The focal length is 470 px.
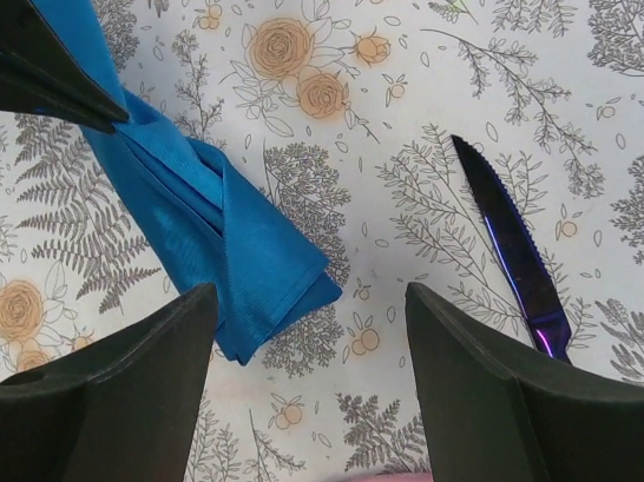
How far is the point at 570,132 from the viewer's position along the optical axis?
0.242 meters

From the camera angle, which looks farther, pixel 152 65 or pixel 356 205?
pixel 152 65

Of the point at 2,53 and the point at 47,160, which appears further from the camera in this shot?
the point at 47,160

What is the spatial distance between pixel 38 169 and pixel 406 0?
25.7 cm

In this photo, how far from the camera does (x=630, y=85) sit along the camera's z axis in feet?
0.782

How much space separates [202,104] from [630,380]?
0.277 metres

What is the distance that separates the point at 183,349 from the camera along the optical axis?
4.38 inches

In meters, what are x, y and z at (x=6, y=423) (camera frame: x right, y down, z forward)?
(-0.034, 0.020, 0.049)

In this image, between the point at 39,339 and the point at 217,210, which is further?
the point at 39,339

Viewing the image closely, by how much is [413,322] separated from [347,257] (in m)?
0.120

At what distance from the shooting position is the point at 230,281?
0.222 m

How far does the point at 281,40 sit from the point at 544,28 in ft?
0.485

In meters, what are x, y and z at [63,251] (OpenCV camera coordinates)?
(-0.167, 0.007, 0.293)

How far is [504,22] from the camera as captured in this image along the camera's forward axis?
253mm

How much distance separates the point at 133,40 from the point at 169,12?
3.0 centimetres

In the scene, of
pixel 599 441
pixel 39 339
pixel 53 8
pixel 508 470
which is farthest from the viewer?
pixel 39 339

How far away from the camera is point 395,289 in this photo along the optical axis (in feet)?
0.828

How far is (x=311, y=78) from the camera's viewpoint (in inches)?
10.68

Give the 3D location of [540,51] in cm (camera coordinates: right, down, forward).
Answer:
(11.8, -10.2, 24.8)

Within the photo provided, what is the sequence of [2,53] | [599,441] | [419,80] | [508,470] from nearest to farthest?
[599,441] → [508,470] → [2,53] → [419,80]

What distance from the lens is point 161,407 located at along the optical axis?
0.317 ft

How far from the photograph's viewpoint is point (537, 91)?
0.810ft

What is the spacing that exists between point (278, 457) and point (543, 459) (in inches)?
8.74
